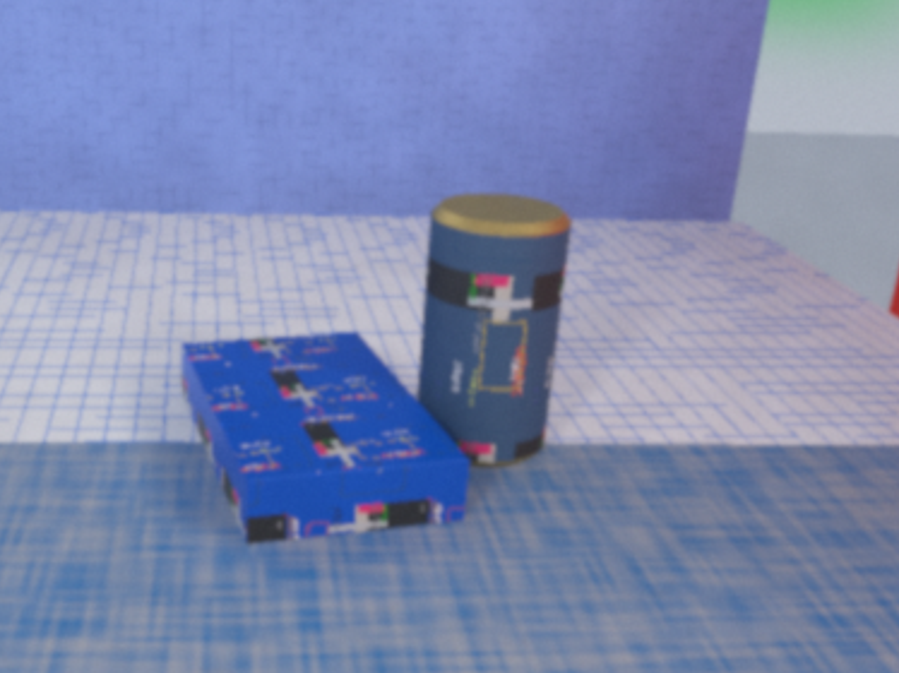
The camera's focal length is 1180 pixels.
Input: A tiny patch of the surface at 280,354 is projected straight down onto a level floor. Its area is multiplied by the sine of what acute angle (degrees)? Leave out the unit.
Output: 90
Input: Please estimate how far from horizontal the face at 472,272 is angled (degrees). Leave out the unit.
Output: 90
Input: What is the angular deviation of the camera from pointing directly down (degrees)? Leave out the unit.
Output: 70
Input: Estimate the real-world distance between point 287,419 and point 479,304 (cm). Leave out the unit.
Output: 10
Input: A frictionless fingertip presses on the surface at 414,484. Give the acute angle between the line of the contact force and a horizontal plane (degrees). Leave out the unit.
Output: 0
